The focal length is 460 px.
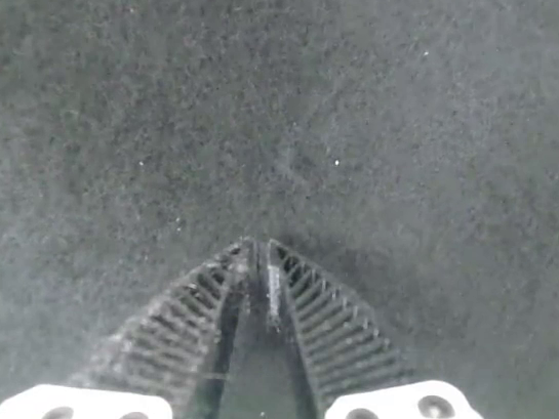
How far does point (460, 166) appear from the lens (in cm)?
14.4

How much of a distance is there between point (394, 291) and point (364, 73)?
6.7 cm

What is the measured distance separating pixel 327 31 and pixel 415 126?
4.0cm

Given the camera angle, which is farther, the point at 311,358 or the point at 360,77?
the point at 360,77

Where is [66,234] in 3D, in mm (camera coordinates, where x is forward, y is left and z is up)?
(131, 59, -7)

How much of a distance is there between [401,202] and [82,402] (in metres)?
0.100

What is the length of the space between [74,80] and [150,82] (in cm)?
2.1

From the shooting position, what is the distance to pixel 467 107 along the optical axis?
5.71 inches

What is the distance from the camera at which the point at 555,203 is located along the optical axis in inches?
5.79

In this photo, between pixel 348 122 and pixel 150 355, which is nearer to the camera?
pixel 150 355

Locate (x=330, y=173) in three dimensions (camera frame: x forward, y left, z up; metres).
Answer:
(0.139, -0.015, 0.011)

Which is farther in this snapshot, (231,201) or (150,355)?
(231,201)

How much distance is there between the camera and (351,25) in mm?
141

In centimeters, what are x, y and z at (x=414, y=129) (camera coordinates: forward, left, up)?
(14.2, -4.2, 2.5)

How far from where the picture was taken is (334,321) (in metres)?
0.099

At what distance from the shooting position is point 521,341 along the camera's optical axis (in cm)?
14.5

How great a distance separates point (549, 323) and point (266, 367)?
0.294 feet

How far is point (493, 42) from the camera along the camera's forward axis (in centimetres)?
14.7

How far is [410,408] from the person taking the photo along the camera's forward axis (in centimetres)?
7.8

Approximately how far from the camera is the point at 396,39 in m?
0.143

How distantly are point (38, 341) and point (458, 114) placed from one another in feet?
0.457
